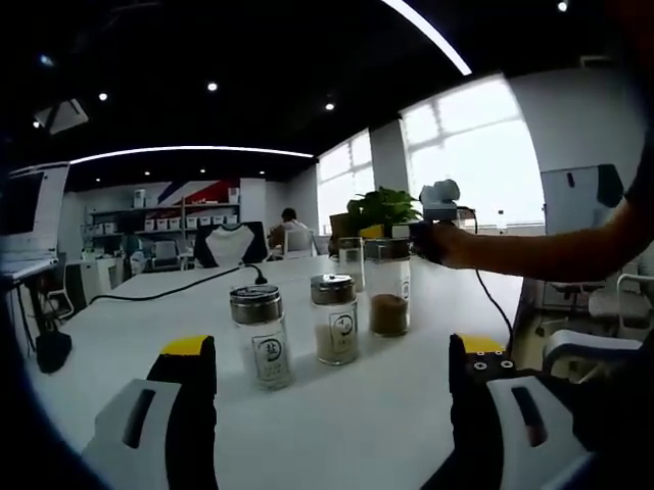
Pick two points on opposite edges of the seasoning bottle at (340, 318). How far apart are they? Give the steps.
Actual size ~ 4.0 cm
Endpoints: (315, 320), (357, 318)
Size in pixels = sqrt((357 - 315)**2 + (320 - 318)**2) = 42 px
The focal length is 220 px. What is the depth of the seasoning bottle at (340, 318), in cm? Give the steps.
Distance = focal length * actual size / size in pixels = 220 * 4.0 / 42 = 21.0 cm
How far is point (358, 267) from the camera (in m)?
0.474
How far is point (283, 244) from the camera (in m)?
2.778
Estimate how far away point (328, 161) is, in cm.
425.3
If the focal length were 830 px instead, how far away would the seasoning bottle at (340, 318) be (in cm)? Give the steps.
Distance = focal length * actual size / size in pixels = 830 * 4.0 / 42 = 79.0 cm
